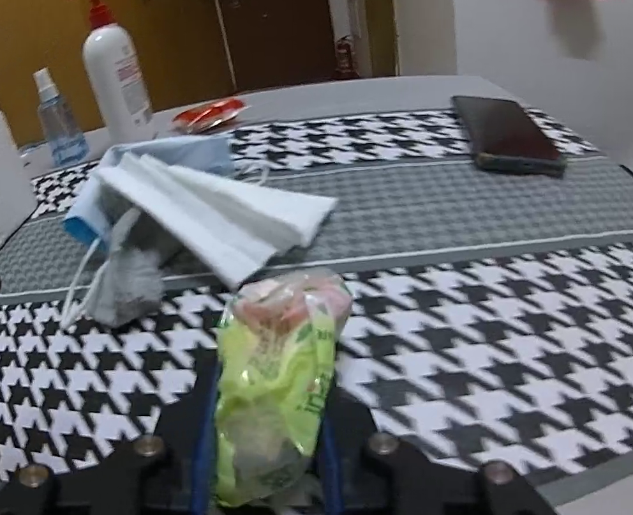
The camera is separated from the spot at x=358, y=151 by 0.309m.
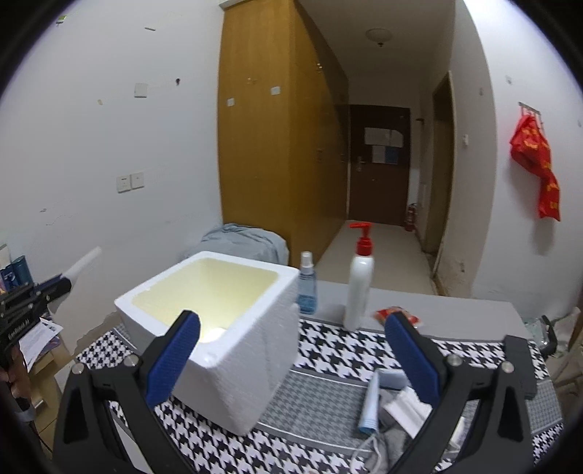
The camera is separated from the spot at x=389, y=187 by 3.425m.
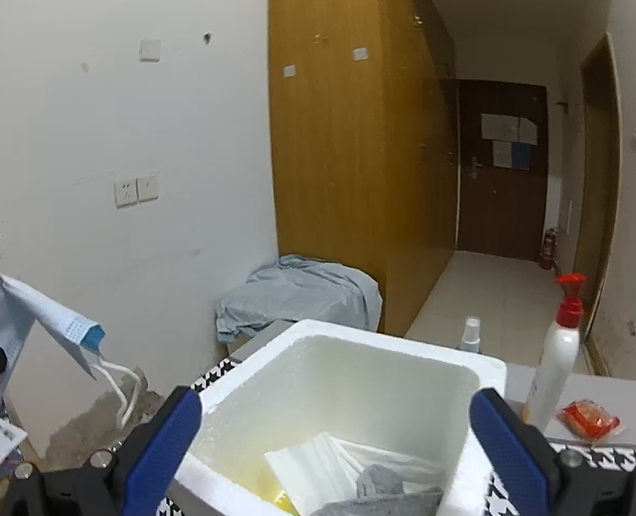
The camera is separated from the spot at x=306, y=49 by 1.318m.
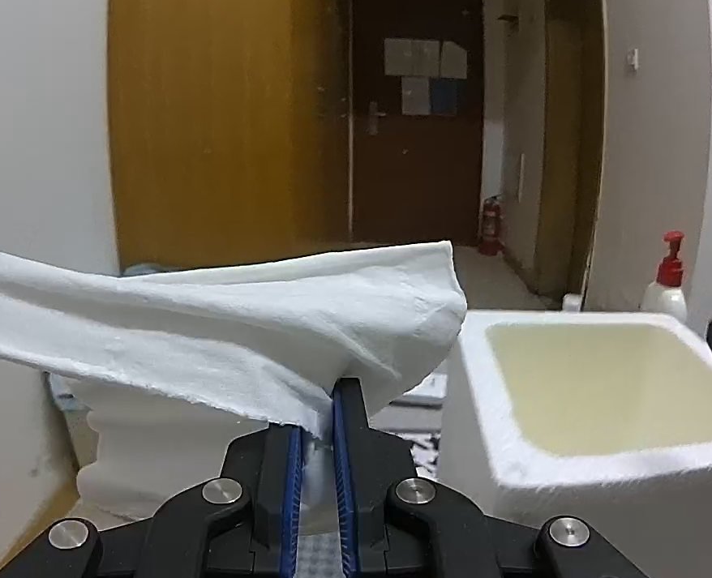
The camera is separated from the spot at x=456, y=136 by 3.768m.
